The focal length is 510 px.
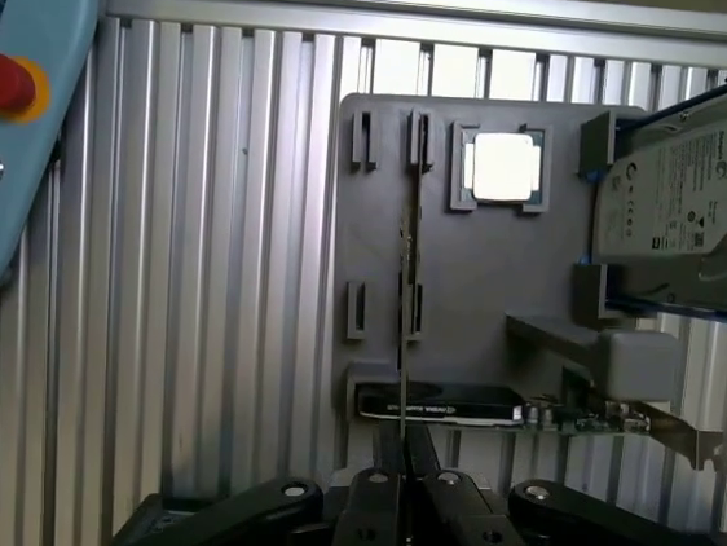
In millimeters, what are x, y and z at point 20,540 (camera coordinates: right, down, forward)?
(-237, 185, 339)

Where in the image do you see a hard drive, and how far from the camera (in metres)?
(677,196), 0.260 metres

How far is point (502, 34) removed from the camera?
0.347m

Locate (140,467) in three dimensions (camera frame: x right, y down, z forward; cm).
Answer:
(-15.4, 13.4, 34.2)

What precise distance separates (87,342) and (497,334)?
277 millimetres

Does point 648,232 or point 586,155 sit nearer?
point 648,232

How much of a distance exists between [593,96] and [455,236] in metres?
0.137

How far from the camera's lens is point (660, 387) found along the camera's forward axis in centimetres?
20.9

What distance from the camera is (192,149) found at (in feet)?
1.114

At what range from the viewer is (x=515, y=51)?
34.9cm

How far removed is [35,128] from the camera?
29.3 centimetres

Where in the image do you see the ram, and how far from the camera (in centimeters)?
(405, 299), 32.5 centimeters

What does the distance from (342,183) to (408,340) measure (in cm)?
11.3

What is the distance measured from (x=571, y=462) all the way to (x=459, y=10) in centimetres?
32.2

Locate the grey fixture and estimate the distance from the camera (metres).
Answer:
[462,286], 0.343 metres

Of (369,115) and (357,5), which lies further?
(357,5)

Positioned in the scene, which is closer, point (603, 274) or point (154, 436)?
point (603, 274)

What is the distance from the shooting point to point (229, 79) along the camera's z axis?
1.113 feet

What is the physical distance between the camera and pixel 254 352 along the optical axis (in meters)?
0.344

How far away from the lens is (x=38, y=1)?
0.289 m

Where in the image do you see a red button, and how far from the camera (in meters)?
(0, 82), 0.273 meters
